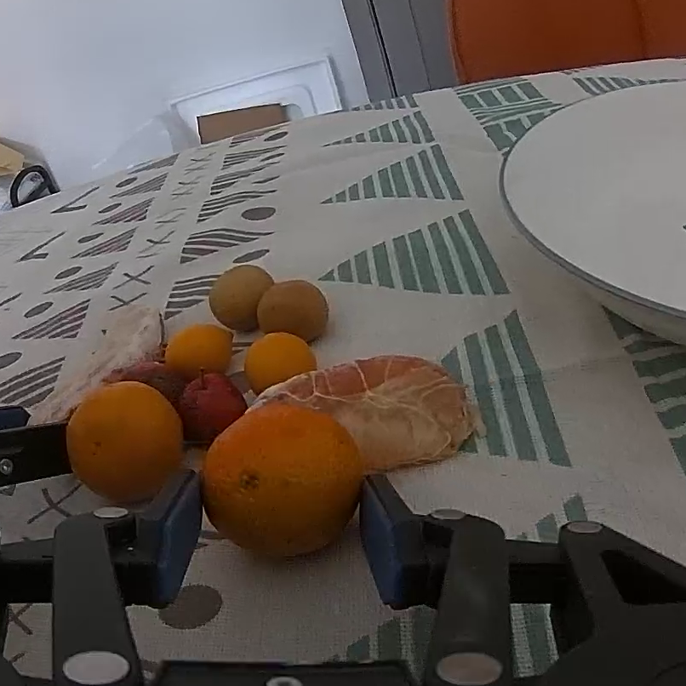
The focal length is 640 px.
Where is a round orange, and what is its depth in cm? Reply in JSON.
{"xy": [277, 357], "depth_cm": 21.1}
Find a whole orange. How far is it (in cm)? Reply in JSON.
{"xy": [282, 477], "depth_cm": 13.2}
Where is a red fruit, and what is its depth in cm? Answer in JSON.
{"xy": [212, 403], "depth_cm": 20.6}
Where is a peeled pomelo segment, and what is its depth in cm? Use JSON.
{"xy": [401, 408], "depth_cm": 18.0}
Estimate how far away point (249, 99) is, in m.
1.630
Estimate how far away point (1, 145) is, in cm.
173.6
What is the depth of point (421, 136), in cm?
37.1
